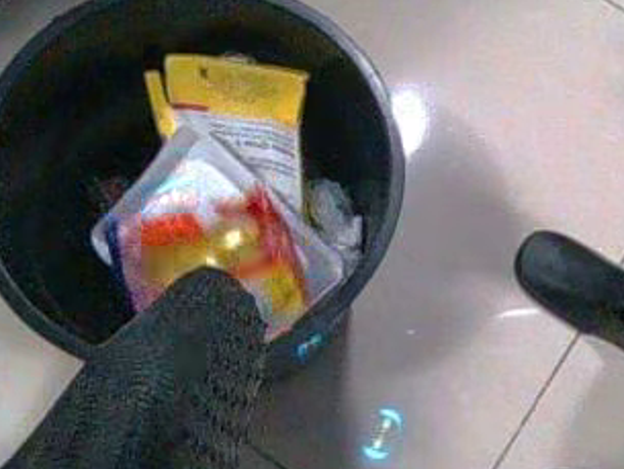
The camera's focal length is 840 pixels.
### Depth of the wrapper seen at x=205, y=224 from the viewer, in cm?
About 56.8 cm from the camera.

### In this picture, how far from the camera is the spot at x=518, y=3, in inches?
About 32.3 in.

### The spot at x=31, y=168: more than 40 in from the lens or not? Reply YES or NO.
NO

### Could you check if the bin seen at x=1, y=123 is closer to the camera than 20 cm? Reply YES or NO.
NO

